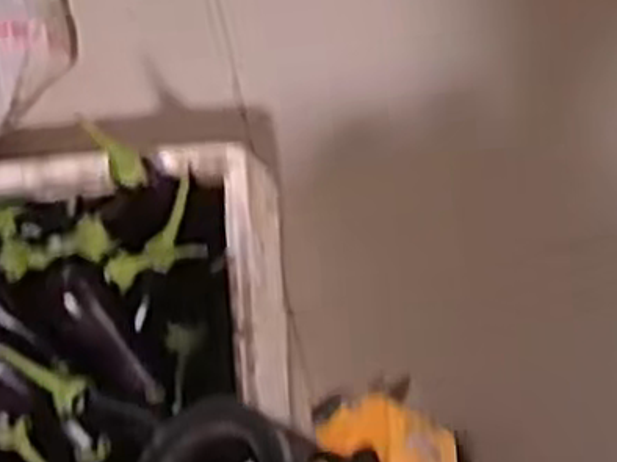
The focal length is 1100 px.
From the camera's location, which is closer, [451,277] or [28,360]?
[28,360]

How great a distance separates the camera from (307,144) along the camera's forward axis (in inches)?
57.83

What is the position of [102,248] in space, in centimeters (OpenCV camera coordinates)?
(-22.2, 1.9, 119.4)

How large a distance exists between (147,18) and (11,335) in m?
0.526

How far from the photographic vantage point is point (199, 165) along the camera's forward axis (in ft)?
3.980

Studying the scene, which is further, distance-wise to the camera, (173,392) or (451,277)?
(451,277)

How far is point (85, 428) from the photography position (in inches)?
46.12

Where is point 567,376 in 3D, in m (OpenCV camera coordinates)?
(0.337, 0.189, 1.418)

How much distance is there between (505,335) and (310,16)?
49.3cm

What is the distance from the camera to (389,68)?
4.811 ft

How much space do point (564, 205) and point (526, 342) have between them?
18.4 centimetres

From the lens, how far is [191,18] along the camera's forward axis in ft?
4.930

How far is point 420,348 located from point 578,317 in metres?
0.209

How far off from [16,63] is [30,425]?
0.471 m

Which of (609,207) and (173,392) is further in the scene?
(609,207)

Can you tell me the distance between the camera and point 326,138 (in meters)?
1.468

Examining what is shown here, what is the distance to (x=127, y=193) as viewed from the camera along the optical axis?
1.186 meters

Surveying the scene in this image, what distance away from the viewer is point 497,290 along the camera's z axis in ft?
4.747

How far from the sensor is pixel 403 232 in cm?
146.1

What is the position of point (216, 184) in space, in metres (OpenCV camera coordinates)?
(-0.101, -0.051, 1.217)

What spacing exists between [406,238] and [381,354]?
15.7cm
